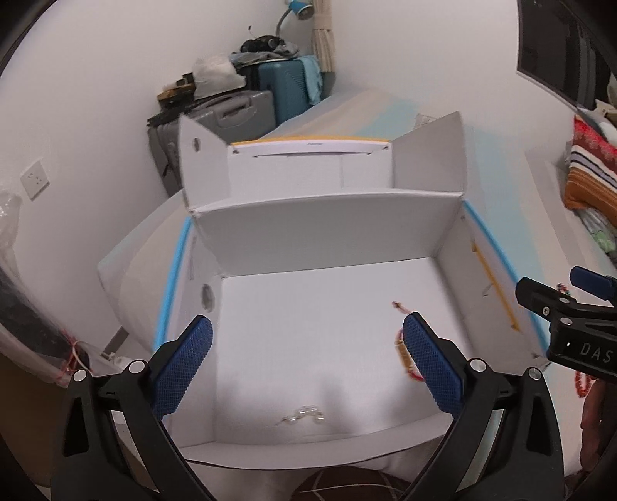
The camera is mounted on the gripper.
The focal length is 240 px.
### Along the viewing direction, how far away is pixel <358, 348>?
~254 mm.

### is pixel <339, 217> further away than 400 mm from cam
No.

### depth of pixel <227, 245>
~277 mm.

